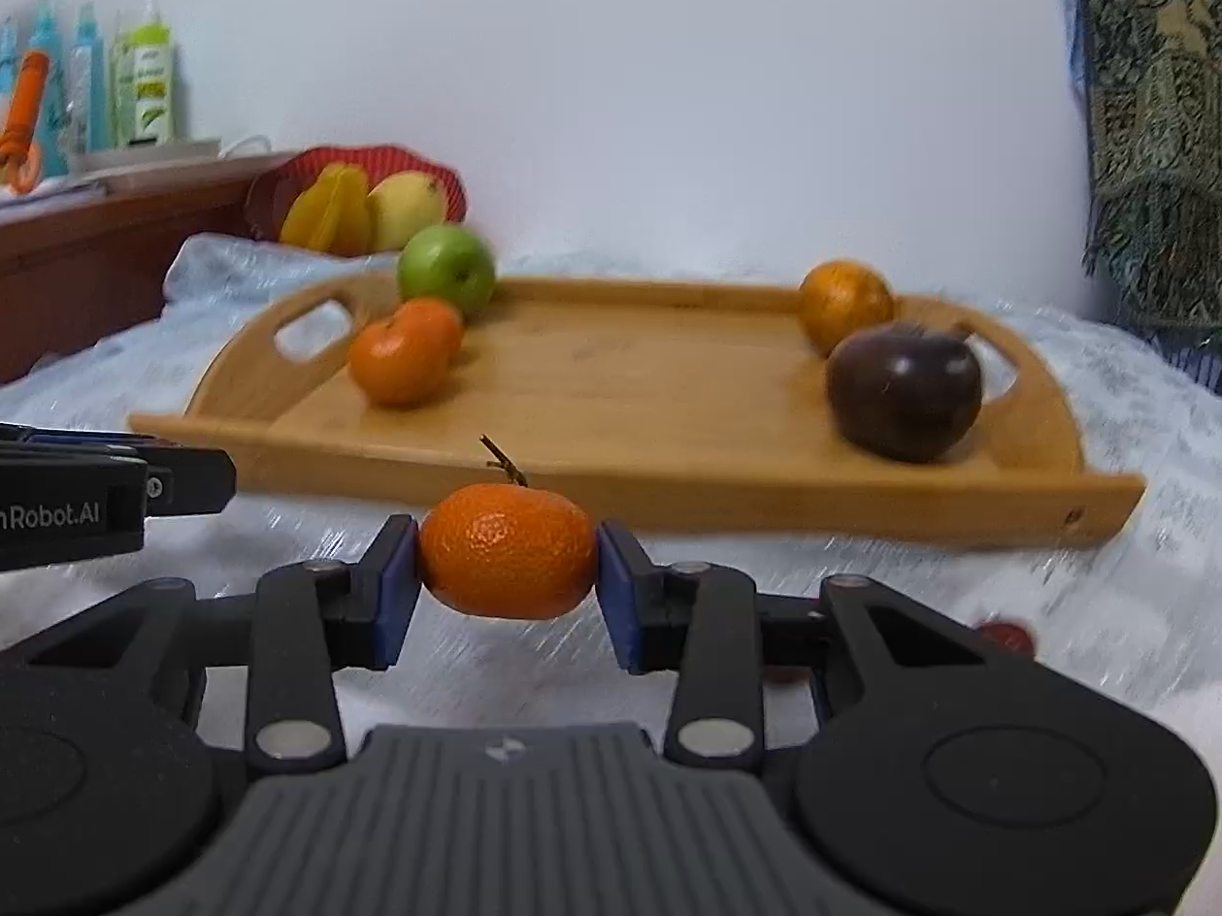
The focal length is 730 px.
### Suppose a lens blur is added that grows stronger with distance from the camera. Which of the dark purple fruit at 902,384 or the large orange at 503,551 would be more blurred? Format: JSON
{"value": "the dark purple fruit"}

### If a torch held at the camera lights two identical objects, which ends up lit more strongly, the large orange at 503,551 or the tangerine at 400,363? Format: JSON
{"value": "the large orange"}

### Which of the large orange at 503,551 or the tangerine at 400,363 sits with a smaller gap to the image's lower border? Format: JSON
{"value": "the large orange"}

### Suppose the image is a map with north at the bottom. Is the tangerine at 400,363 north of the large orange at 503,551? Format: JSON
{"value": "no"}

### Drawing a vertical line through the dark purple fruit at 902,384, how many of the tangerine at 400,363 and the dark purple fruit at 902,384 lie strictly to its left in the picture: none or one? Format: JSON
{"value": "one"}

### Suppose a light puff of air blows the large orange at 503,551 slightly toward the camera's right. Do the large orange at 503,551 and the dark purple fruit at 902,384 end up further apart or closer together? Format: JSON
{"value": "closer together"}

